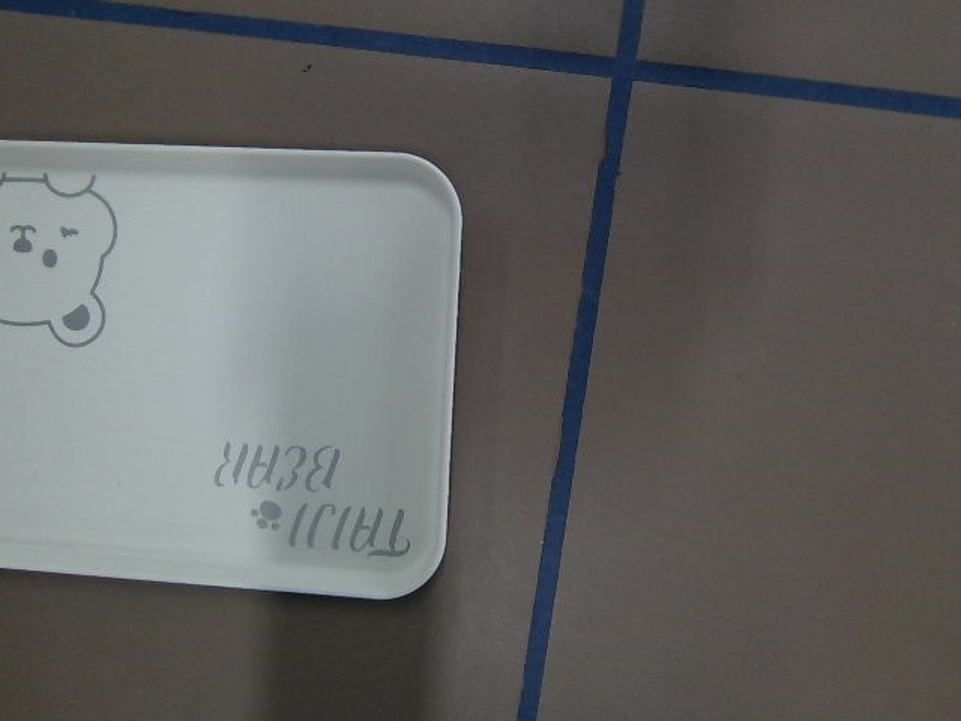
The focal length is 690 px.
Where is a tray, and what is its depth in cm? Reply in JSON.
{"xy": [228, 319], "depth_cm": 35.9}
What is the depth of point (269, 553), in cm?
36.0
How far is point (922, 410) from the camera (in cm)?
34.1
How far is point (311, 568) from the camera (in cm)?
35.8
